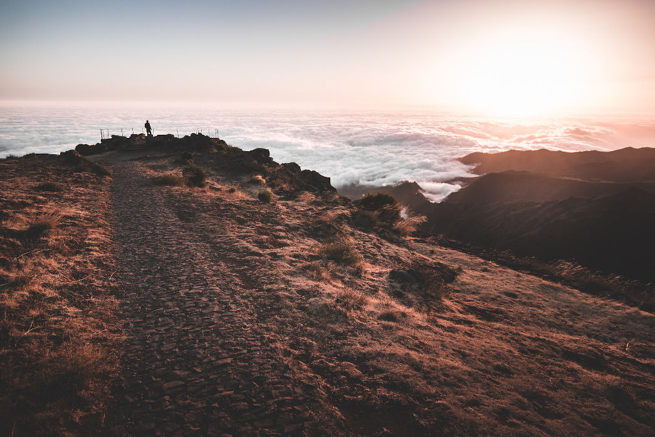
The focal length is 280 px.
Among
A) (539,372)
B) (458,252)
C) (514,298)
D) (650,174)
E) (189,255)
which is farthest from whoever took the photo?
(650,174)

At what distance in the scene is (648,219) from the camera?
34312mm

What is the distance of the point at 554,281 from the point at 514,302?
395 cm

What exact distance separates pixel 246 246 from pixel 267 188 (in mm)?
10103

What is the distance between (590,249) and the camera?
35781mm

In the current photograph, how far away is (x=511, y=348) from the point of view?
6070 millimetres

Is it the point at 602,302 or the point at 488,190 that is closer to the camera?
the point at 602,302

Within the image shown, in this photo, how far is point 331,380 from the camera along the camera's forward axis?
14.0 ft

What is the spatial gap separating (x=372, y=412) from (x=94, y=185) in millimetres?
15270

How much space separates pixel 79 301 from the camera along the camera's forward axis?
5027 mm

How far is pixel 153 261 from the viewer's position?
680 centimetres

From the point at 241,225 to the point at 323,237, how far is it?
3266 mm

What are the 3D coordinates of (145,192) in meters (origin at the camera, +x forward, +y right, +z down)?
(12.87, -8.53, -1.23)

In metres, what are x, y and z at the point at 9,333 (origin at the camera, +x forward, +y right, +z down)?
(3.94, -4.56, 1.65)

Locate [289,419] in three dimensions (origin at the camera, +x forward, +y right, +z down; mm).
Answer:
(3482, -484, 2547)

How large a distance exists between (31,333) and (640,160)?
347ft

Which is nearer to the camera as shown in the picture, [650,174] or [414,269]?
[414,269]

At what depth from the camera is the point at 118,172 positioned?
1708 centimetres

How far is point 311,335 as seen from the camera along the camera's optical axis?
202 inches

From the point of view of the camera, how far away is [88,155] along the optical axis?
84.0ft

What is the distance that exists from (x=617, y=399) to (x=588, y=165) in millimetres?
97890

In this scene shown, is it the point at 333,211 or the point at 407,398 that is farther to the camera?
the point at 333,211

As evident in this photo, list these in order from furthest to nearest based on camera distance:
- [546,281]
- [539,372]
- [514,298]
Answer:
[546,281] → [514,298] → [539,372]
